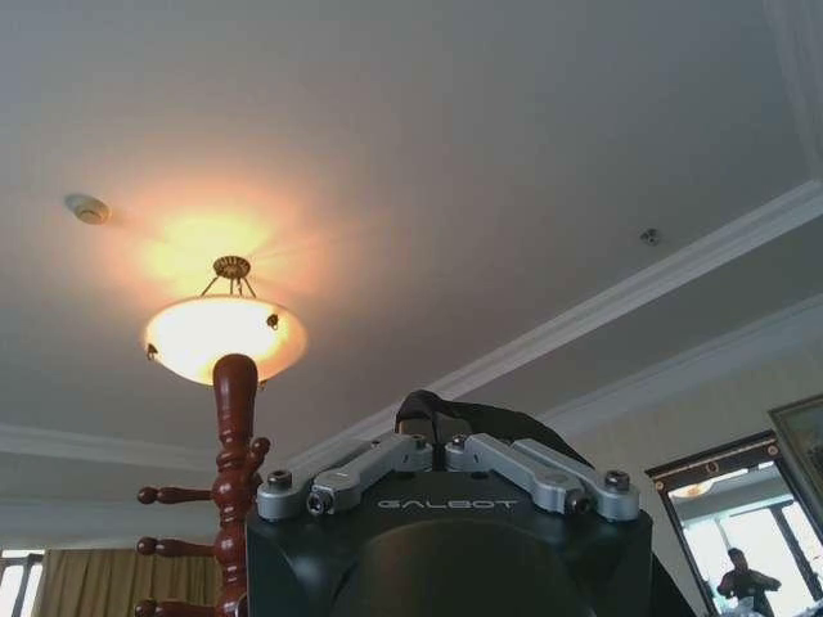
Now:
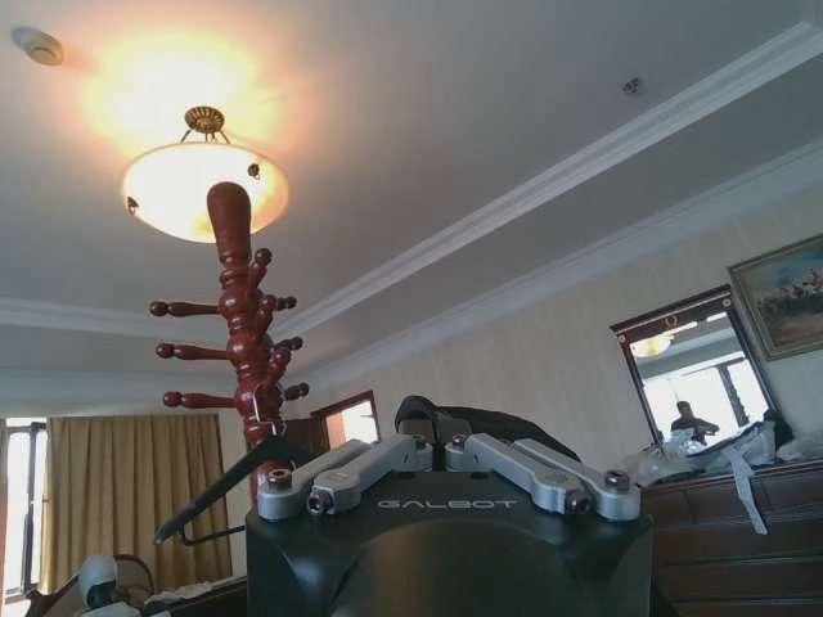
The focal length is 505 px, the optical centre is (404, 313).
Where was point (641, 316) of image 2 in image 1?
[678, 461]
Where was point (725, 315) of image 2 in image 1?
[773, 464]
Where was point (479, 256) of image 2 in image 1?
[501, 392]
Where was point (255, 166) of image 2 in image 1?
[274, 316]
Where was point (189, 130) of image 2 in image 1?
[216, 277]
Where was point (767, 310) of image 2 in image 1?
[819, 460]
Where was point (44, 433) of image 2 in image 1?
[39, 566]
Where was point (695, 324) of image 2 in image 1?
[739, 473]
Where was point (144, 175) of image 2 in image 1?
[166, 325]
